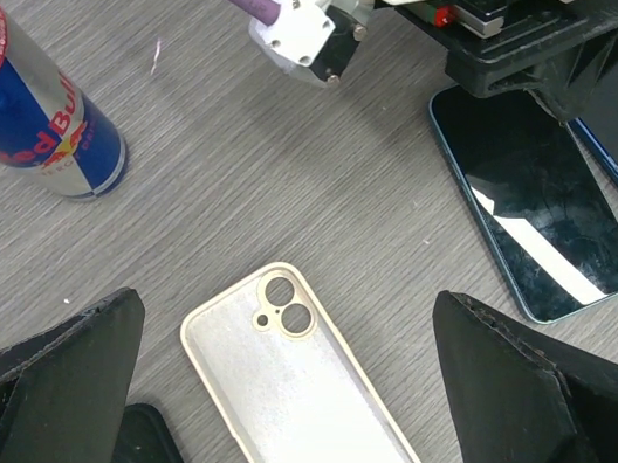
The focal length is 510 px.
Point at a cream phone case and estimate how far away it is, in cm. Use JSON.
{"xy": [314, 429], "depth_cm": 27.3}
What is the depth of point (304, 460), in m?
0.27
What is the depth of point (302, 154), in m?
0.30
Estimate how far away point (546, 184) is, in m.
0.29
